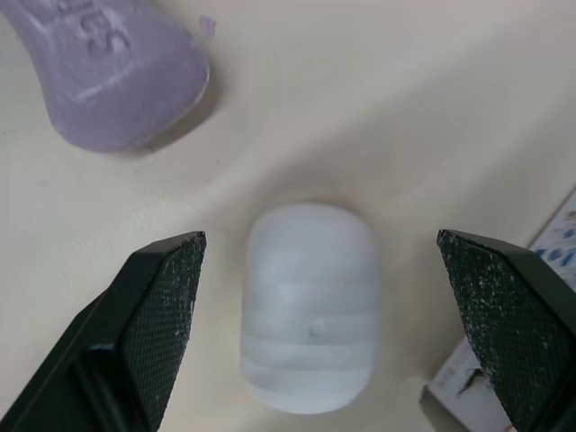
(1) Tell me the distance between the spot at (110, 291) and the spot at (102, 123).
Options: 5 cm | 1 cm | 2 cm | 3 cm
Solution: 5 cm
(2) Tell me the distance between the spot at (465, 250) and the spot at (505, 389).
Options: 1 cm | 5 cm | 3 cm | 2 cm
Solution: 3 cm
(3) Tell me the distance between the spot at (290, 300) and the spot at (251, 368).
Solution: 2 cm
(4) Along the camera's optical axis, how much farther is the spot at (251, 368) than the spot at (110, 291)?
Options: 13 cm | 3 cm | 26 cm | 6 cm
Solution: 3 cm
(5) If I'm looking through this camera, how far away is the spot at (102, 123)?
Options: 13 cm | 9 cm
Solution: 9 cm
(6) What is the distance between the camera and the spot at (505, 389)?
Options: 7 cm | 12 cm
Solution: 7 cm
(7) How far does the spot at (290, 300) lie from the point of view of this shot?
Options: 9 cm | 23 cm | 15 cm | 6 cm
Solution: 9 cm
